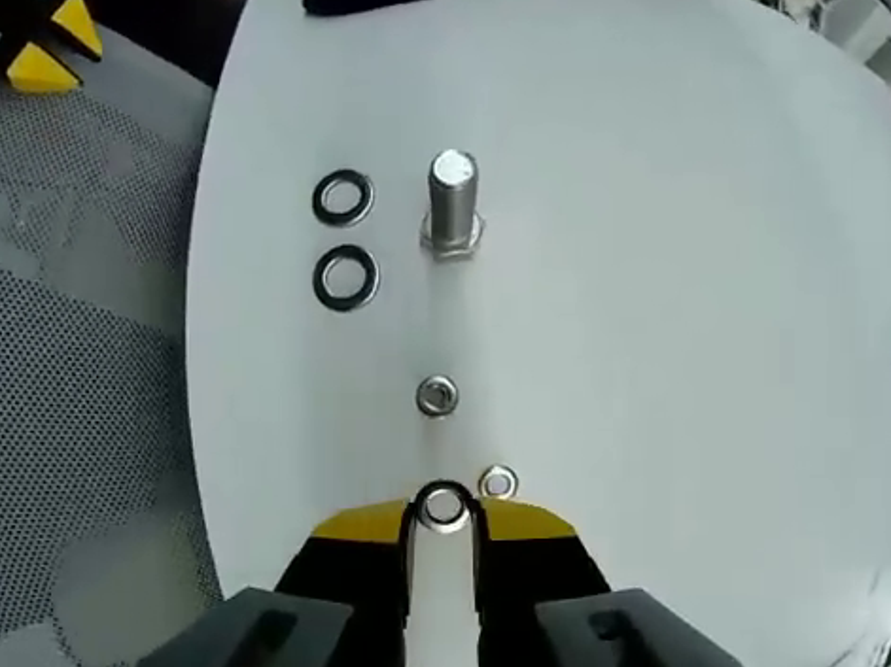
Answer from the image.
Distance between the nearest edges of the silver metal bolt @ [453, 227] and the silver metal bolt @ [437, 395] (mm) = 56
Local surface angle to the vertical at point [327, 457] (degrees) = 90
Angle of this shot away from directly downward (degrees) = 9
